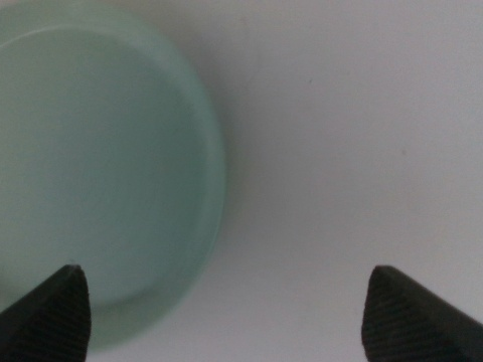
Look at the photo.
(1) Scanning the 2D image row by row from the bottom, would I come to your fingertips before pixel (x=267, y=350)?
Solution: no
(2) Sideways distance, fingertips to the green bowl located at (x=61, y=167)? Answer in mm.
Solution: 89 to the left
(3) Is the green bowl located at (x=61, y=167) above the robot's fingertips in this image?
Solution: yes
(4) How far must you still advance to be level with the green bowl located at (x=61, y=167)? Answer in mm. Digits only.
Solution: 152
